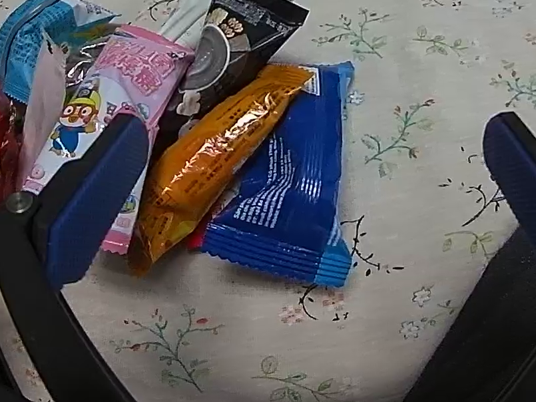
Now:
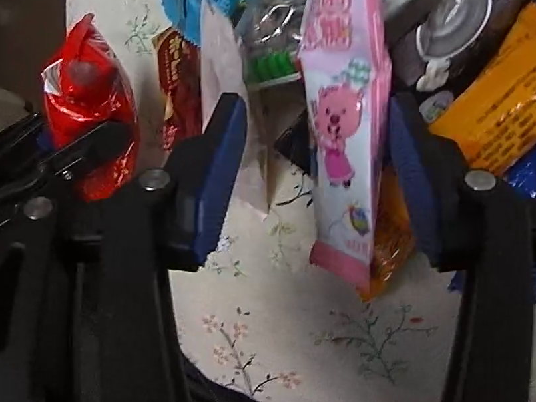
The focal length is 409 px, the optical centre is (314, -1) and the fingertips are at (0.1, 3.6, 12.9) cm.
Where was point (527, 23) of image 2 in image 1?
[258, 74]
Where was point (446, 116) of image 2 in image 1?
[196, 130]
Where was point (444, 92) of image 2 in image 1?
[196, 117]
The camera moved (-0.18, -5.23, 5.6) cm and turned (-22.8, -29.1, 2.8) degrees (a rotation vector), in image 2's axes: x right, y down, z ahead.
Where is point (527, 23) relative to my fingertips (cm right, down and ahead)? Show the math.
Match in image 1: (258, 74)
Lens distortion: large, but it mostly cancels out here
With the camera's turn undone = (258, 74) rotated by (22.8, 29.1, -2.8) degrees = (477, -98)
Parallax in y = -98 - 23 = -121 px
Pixels from centre = -98 - (-1) = -97 px
Depth = (focal length × move down - pixels from centre × move ahead) / parallax = (409 × (-5.23) - (-97) × 5.6) / (-121) = (-2139.07 - (-543.2)) / (-121) = -1595.87 / (-121) = 13.2 cm
Right of the camera ≈ 7.6 cm
Down from the camera ≈ 0.9 cm
Offset = (right, down, depth) - fingertips = (7.6, 0.9, 13.2) - (0.1, 3.6, 12.9) = (7.5, -2.7, 0.3) cm
Would closing now pinch that exact spot? no
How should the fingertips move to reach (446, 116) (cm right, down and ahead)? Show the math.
Match in image 1: (196, 130)
Lens distortion: large, but it mostly cancels out here
With the camera's turn undone = (196, 130) rotated by (22.8, 29.1, -2.8) degrees = (414, -41)
Parallax in y = -41 - 116 = -157 px
Pixels from centre = -41 - (-1) = -40 px
Depth = (focal length × move down - pixels from centre × move ahead) / parallax = (409 × (-5.23) - (-40) × 5.6) / (-157) = (-2139.07 - (-224)) / (-157) = -1915.07 / (-157) = 12.2 cm
Right of the camera ≈ 4.2 cm
Down from the camera ≈ 3.7 cm
Offset = (right, down, depth) - fingertips = (4.2, 3.7, 12.2) - (0.1, 3.6, 12.9) = (4.1, 0.1, -0.7) cm
Would closing now pinch that exact spot? maybe
